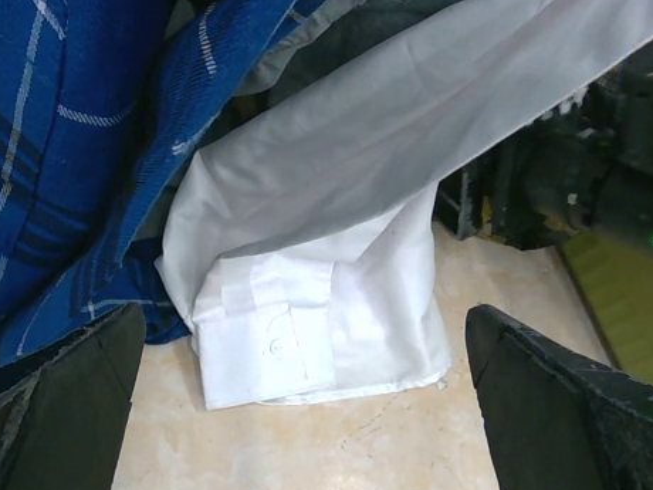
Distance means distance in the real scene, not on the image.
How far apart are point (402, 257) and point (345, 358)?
0.084 m

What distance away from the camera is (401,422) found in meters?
0.405

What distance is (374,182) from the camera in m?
0.305

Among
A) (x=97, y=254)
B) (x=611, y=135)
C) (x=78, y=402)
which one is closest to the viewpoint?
(x=78, y=402)

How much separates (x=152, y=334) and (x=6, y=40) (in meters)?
0.240

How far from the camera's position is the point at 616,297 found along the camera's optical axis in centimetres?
47.6

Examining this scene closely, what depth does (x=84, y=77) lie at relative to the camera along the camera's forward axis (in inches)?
5.42

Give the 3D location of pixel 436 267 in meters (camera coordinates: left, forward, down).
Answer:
(-0.095, 0.485, 0.020)

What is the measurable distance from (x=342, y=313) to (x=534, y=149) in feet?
0.566

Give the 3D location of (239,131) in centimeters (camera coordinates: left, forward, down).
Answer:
(5.3, 33.6, -6.9)

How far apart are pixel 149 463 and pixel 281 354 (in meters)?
0.109

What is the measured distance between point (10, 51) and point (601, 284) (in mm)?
483

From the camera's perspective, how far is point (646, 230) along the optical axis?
0.312 m

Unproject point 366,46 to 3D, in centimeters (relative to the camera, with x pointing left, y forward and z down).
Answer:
(-2.1, 28.7, -10.2)

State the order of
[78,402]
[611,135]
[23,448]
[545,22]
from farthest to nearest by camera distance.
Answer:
[611,135] > [545,22] > [78,402] > [23,448]

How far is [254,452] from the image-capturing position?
0.359 meters

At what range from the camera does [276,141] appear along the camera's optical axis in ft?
1.050

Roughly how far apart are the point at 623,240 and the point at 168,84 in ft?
0.942

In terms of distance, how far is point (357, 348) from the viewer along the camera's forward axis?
1.349 ft

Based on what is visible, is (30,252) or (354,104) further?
(354,104)

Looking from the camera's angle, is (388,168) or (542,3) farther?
(388,168)

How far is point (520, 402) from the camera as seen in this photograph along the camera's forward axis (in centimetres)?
11.3

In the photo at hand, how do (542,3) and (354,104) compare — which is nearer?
(542,3)
